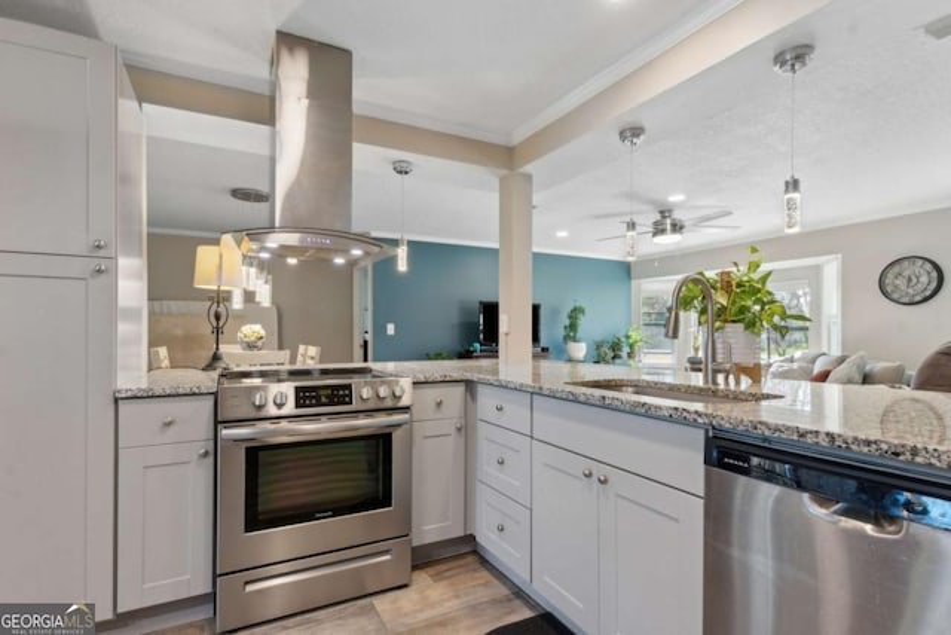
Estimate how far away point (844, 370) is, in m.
4.09
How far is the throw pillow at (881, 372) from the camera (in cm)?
402.3
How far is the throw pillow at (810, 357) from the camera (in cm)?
531.6
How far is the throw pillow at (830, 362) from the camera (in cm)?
477.5
